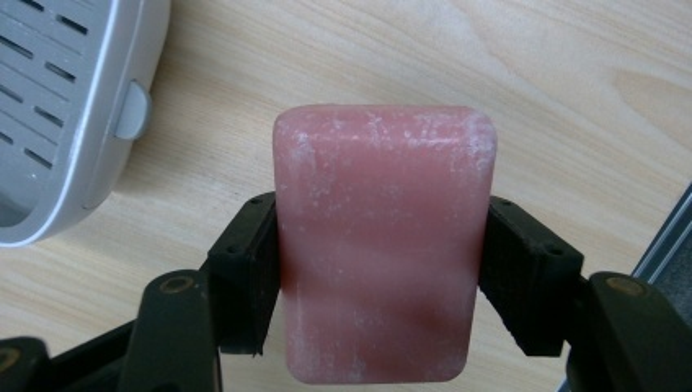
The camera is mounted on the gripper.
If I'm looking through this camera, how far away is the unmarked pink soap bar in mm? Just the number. 84
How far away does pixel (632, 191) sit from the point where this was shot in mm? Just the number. 165
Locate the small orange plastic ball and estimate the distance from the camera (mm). not found
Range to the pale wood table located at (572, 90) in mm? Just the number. 155
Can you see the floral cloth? no
